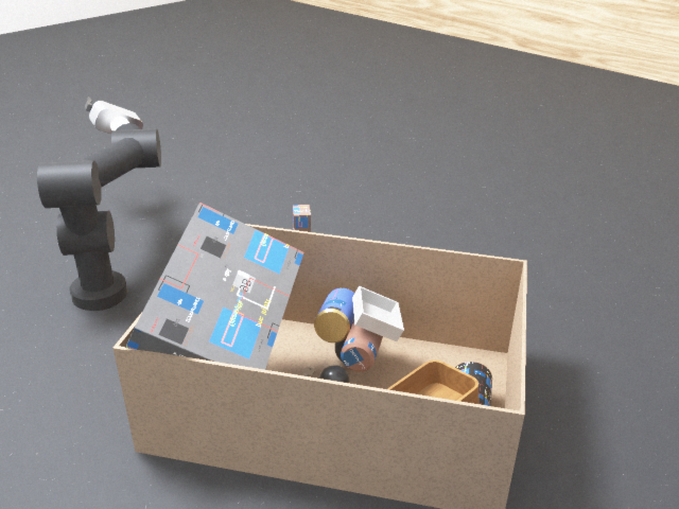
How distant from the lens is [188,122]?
239.6 centimetres

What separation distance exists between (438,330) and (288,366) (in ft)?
1.005

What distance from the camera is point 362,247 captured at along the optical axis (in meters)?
1.309

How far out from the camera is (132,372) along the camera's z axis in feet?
3.450

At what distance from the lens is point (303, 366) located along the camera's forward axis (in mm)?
1324

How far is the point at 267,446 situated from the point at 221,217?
38.9cm

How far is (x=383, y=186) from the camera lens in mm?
1995

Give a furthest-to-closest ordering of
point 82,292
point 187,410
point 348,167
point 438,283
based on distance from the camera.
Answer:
point 348,167
point 82,292
point 438,283
point 187,410

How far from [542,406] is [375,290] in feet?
1.257

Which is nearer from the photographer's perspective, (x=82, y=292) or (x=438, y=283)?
(x=438, y=283)

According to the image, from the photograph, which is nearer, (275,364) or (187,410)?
(187,410)

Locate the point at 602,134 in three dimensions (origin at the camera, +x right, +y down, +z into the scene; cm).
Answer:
(91.9, -42.2, 236.4)

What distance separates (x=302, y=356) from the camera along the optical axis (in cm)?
134.7

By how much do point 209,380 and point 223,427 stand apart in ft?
0.314

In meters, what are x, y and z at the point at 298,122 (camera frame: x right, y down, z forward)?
(-0.142, -0.461, 2.412)

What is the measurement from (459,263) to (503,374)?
0.765 feet

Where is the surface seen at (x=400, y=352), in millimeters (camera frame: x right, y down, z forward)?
(121, 195, 1358)

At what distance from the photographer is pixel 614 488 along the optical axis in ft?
3.542

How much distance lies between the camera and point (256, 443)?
3.512ft

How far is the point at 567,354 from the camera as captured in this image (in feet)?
4.455

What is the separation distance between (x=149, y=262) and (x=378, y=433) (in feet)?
2.786

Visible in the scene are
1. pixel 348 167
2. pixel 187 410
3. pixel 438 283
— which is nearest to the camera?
pixel 187 410

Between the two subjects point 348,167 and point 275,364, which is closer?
point 275,364
